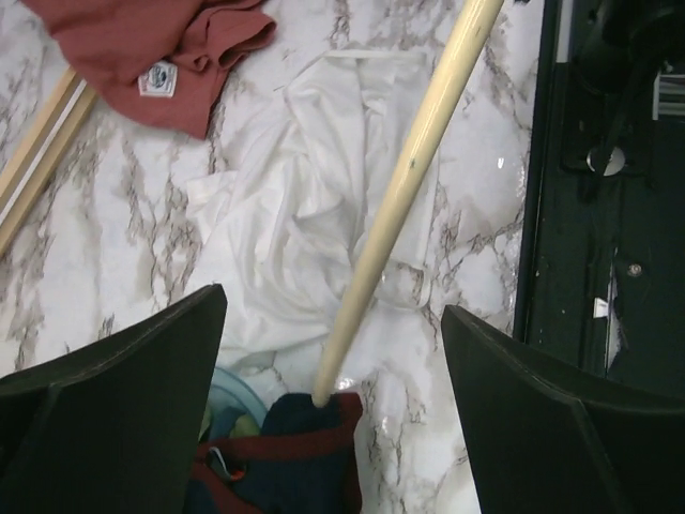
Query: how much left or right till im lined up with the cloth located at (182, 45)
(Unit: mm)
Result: It comes to 170 millimetres left.
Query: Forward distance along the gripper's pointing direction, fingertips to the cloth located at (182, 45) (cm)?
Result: The cloth located at (182, 45): 38.9 centimetres.
